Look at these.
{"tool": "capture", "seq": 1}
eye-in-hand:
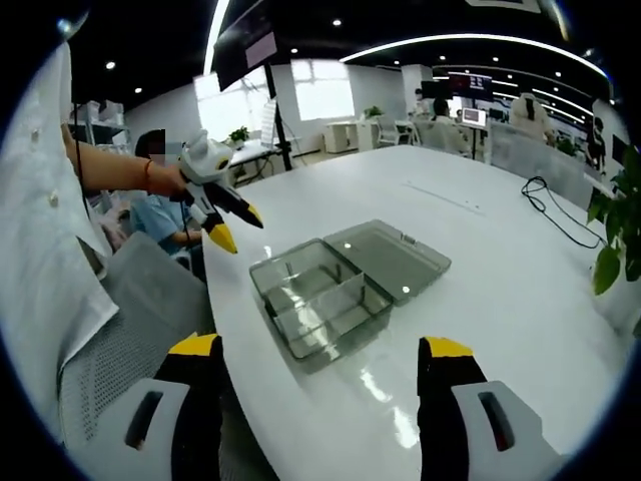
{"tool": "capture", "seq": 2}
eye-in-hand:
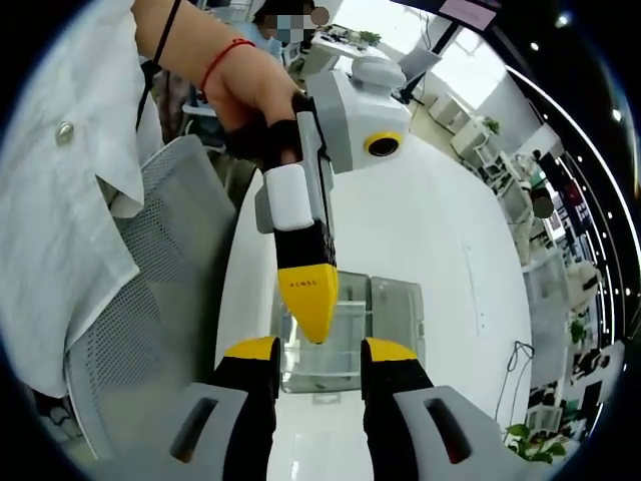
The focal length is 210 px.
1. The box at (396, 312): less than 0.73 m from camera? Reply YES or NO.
YES.
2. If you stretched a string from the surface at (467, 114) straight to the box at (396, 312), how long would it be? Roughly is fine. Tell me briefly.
Somewhere around 4.50 m.
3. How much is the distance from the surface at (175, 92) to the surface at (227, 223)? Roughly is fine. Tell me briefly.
Around 0.79 m.
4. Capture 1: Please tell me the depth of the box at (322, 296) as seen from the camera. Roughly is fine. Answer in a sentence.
Its depth is about 0.22 m.
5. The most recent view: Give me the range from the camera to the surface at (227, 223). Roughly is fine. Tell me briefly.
Close to 0.30 m.
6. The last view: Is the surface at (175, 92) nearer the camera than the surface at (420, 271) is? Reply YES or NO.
NO.
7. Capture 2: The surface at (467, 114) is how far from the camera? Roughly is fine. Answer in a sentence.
The camera is 2.78 m from the surface at (467, 114).
